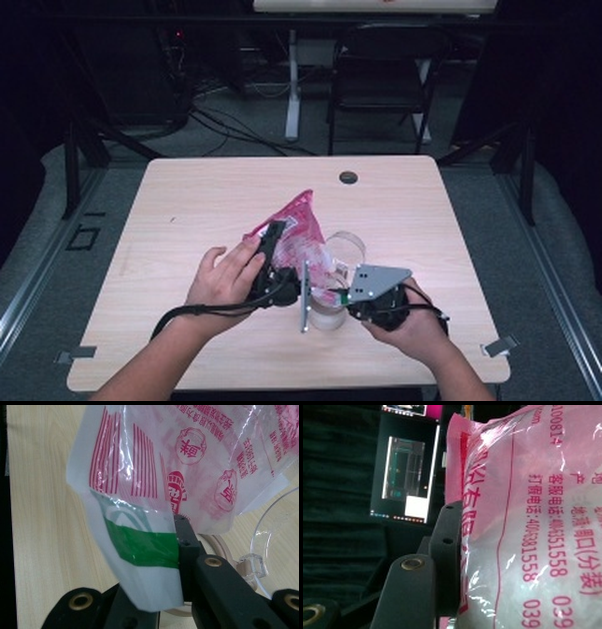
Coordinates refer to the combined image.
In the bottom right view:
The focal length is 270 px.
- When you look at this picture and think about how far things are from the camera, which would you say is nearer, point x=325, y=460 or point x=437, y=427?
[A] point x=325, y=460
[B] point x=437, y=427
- B
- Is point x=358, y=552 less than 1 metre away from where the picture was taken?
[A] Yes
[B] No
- B
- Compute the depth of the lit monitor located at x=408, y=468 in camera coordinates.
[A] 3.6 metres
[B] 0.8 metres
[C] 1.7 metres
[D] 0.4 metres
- C
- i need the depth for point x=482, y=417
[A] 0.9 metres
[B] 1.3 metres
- B
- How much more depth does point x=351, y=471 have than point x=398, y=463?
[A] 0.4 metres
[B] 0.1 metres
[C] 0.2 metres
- A
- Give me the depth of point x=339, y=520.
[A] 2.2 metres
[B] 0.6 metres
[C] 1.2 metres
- A
